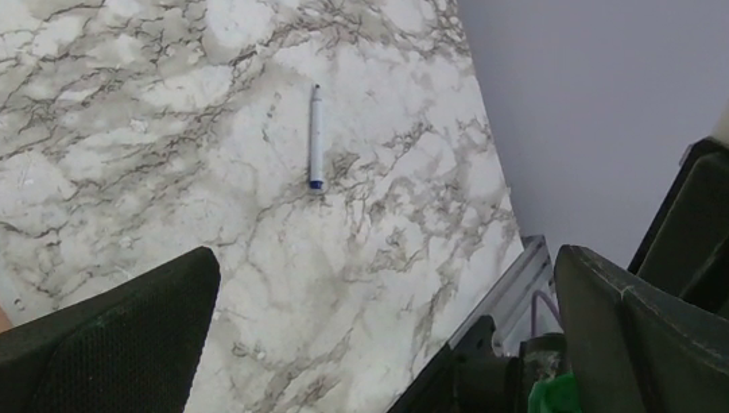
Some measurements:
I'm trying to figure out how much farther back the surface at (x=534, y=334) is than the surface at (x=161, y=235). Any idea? 39.8 cm
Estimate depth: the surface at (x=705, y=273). 18.0 cm
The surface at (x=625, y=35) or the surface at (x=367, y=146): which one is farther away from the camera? the surface at (x=625, y=35)
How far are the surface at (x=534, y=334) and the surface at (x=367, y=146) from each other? 38.2 cm
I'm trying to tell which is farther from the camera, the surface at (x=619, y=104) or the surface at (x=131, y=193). the surface at (x=619, y=104)
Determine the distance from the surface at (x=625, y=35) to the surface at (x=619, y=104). 8.3 cm
